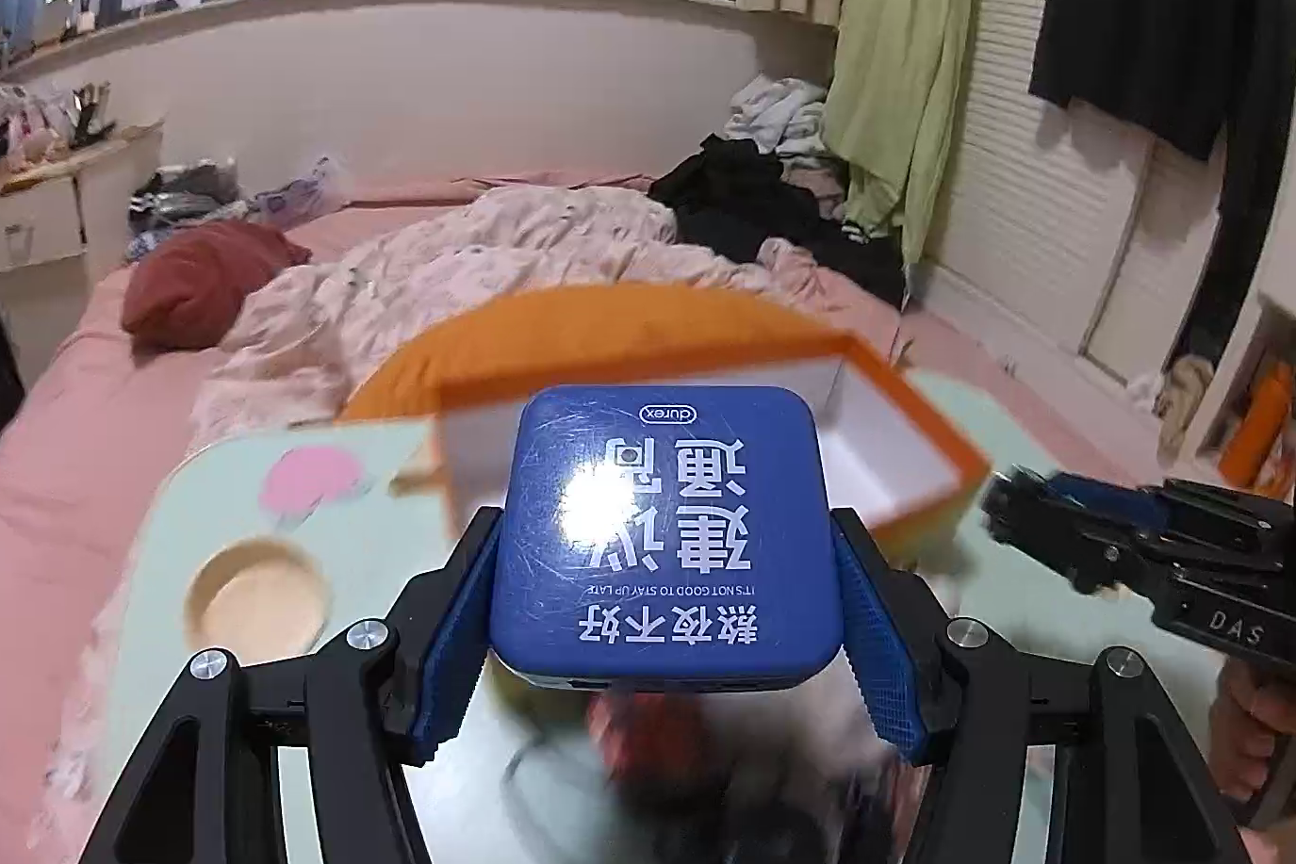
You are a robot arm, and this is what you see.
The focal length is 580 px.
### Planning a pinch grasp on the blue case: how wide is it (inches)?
2.5

